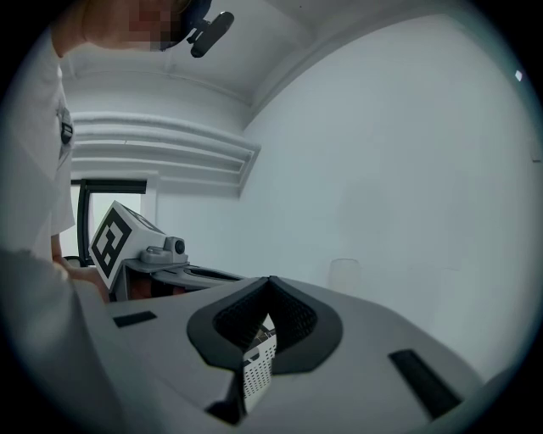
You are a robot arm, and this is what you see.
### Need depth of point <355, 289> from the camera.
37.2 centimeters

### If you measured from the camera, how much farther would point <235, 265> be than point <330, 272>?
100.5 centimeters

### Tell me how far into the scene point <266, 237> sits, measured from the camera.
109.0 centimeters

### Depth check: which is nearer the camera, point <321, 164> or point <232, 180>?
Point <321, 164>

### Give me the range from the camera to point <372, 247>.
50.1 centimeters

